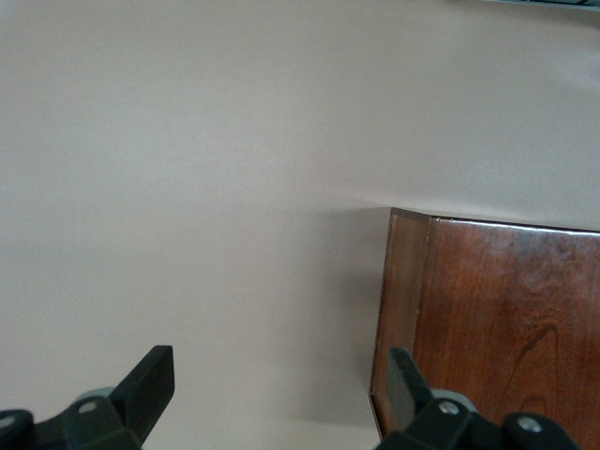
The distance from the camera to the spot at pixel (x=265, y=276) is 64.1 centimetres.
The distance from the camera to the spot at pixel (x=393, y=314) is 54.2 centimetres.
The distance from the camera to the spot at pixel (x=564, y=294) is 41.7 centimetres.
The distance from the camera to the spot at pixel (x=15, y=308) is 65.8 centimetres.
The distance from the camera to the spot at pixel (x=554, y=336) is 42.3 centimetres.
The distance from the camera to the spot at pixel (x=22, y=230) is 64.2 centimetres.
